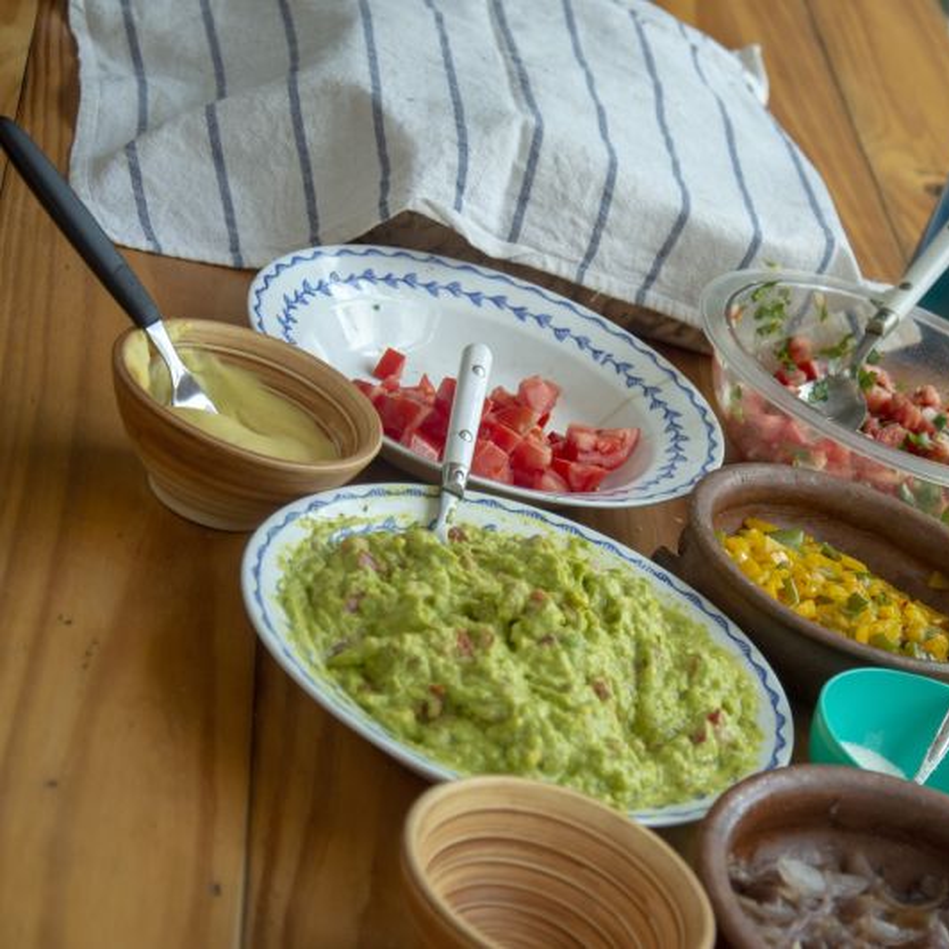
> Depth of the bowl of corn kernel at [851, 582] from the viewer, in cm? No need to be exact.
152 cm.
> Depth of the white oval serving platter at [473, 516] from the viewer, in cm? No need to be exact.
143 cm.
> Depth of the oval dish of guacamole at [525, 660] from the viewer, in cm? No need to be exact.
131 cm.
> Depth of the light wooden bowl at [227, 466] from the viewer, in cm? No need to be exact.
134 cm.
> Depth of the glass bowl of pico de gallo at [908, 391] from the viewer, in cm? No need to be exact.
175 cm.
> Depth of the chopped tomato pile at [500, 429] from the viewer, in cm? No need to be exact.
154 cm.
